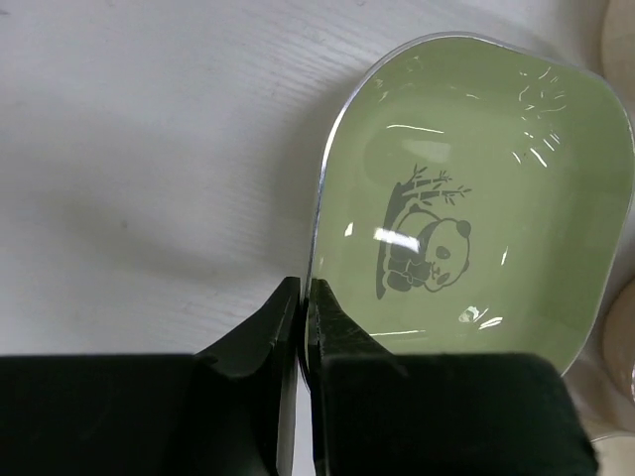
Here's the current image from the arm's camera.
### What's the depth of the surface at (x=432, y=145) in this frame in millimetres?
165

### Next: the surface at (x=381, y=273) or the surface at (x=165, y=102), which is closer to the camera?
surface at (x=165, y=102)

### Say the depth of the green plate near (x=476, y=198). I need it in millimetres.
175

### How far is the surface at (x=46, y=314) from me, looking through this camera in millimetres?
152

